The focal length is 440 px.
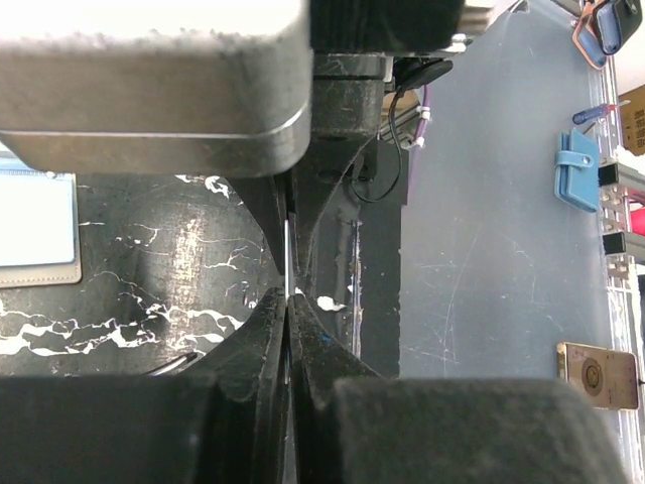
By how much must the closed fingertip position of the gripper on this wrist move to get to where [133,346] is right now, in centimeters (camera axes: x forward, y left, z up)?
(16.2, 12.7, -5.8)

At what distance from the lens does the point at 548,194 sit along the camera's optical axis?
621mm

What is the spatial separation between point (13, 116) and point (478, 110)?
595 millimetres

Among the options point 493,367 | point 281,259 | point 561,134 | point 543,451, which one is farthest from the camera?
point 561,134

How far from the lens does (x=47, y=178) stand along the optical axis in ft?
0.971

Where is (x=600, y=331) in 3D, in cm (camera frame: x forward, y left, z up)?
(62.7, -38.5, -12.4)

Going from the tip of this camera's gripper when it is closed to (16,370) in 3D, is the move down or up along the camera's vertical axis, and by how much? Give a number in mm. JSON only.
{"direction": "down", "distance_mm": 66}

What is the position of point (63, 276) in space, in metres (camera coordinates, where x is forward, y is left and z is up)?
(0.288, 0.179, -0.024)

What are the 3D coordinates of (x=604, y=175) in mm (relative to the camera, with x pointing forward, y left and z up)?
(686, -426, 100)

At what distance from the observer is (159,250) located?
1.094 feet

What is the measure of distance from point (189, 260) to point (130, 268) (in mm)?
46

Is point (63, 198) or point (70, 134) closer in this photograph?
point (70, 134)

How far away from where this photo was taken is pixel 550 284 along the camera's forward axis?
587 millimetres

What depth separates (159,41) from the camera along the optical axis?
38 mm

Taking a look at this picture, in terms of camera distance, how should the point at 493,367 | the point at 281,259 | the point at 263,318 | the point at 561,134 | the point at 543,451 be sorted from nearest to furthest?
the point at 543,451
the point at 263,318
the point at 281,259
the point at 493,367
the point at 561,134

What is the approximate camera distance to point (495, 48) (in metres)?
0.617

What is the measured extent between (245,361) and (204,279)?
0.909 ft

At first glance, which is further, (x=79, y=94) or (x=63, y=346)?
(x=63, y=346)

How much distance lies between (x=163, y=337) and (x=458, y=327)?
12.37 inches

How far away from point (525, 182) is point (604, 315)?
22.9 centimetres

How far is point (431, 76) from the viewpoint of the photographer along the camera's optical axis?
14.49 inches

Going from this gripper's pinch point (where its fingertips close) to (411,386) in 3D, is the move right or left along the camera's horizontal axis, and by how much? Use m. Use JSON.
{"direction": "right", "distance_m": 0.020}

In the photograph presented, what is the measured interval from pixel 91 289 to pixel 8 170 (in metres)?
0.098

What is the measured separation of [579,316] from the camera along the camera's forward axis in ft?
1.998

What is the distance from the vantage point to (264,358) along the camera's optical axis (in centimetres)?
8.5

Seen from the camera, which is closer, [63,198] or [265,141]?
[265,141]

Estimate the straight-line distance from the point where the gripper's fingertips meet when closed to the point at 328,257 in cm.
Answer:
26.7
